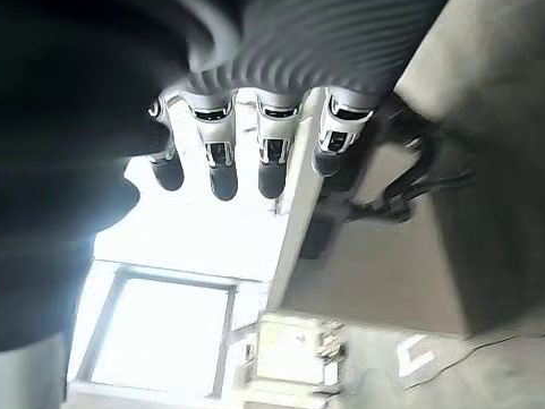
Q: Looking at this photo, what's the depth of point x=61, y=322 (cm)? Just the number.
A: 5.8
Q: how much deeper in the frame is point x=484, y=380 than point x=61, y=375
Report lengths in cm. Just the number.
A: 102.9
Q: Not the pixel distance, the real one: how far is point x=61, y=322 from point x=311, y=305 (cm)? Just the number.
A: 129.7
